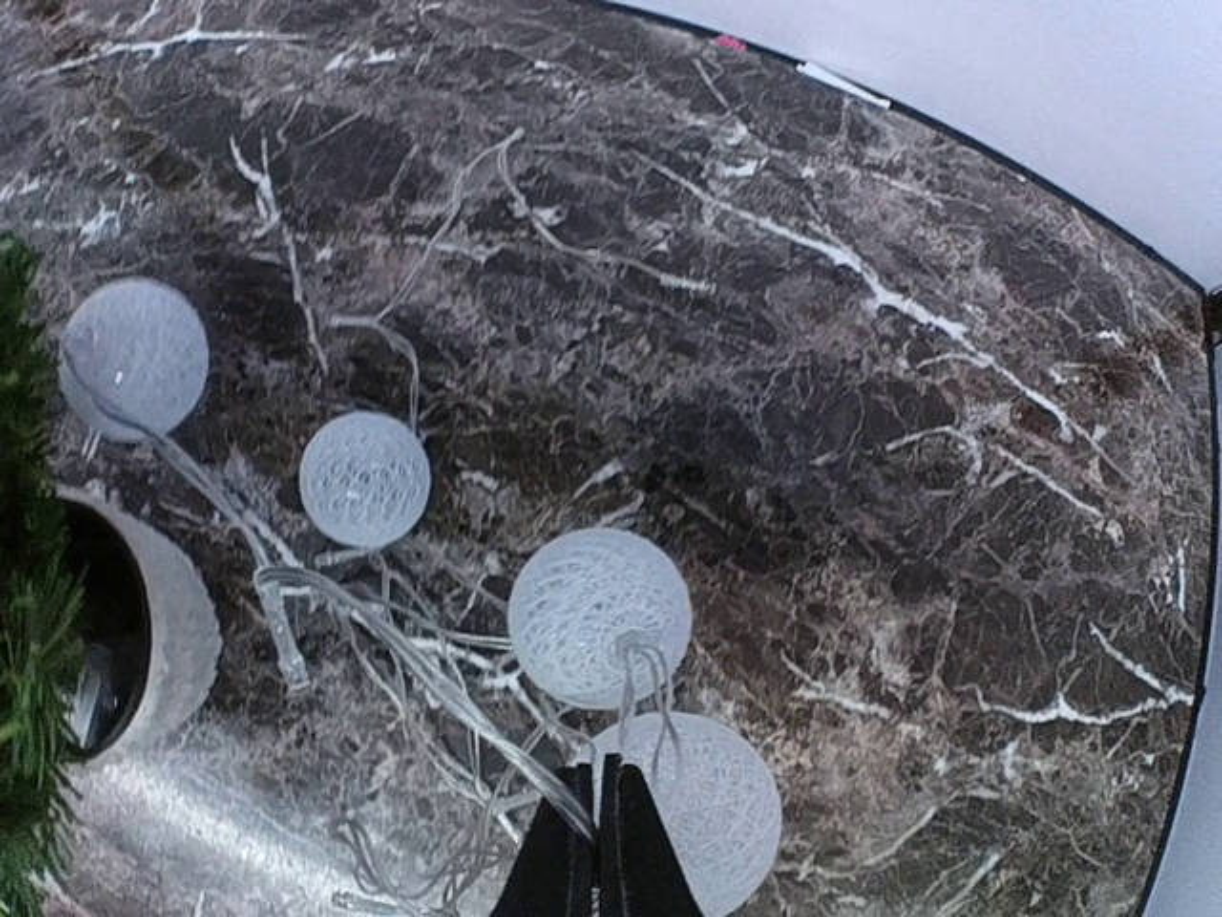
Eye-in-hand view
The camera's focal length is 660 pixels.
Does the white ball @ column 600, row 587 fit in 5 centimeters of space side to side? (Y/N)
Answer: N
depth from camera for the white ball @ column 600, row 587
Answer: about 22.2 centimeters
